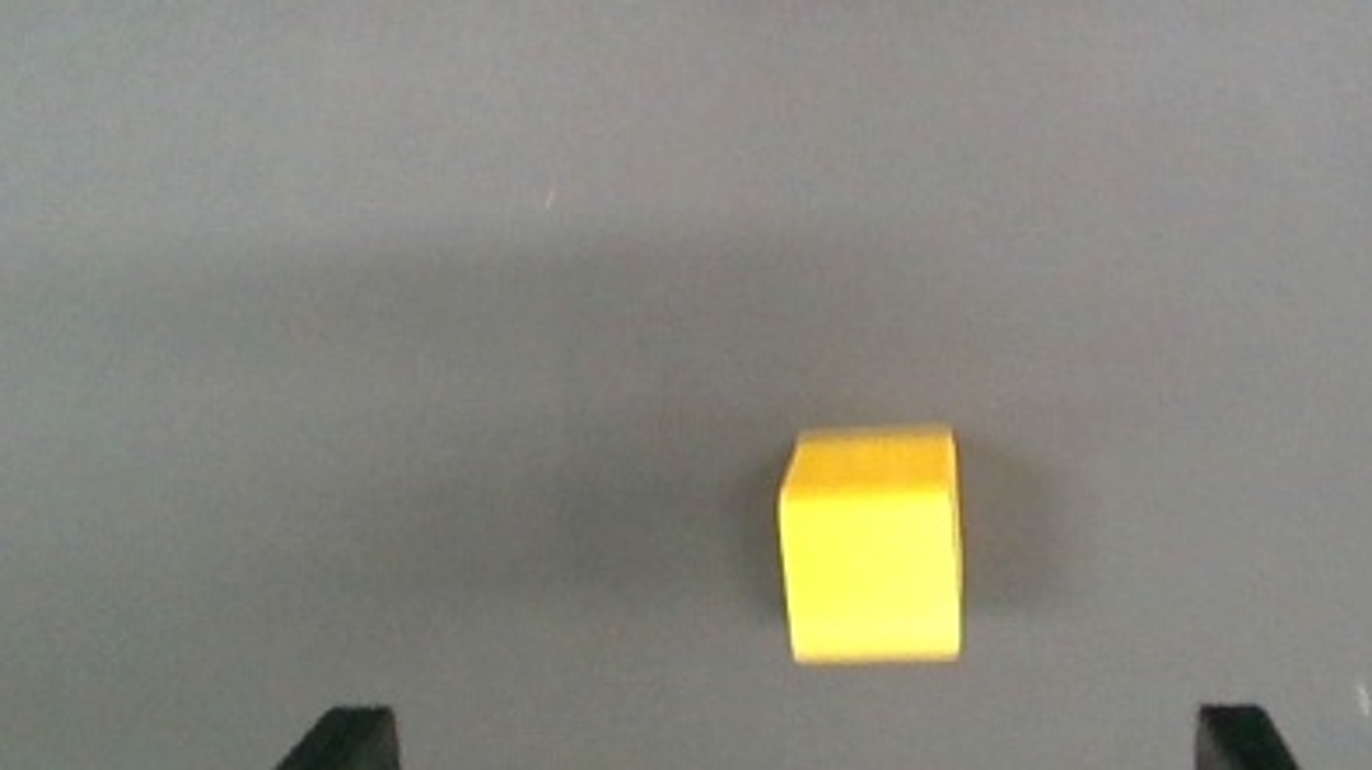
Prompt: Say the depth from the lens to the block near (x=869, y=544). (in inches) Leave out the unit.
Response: 15.2

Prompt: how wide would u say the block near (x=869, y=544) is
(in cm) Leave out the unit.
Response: 5.3

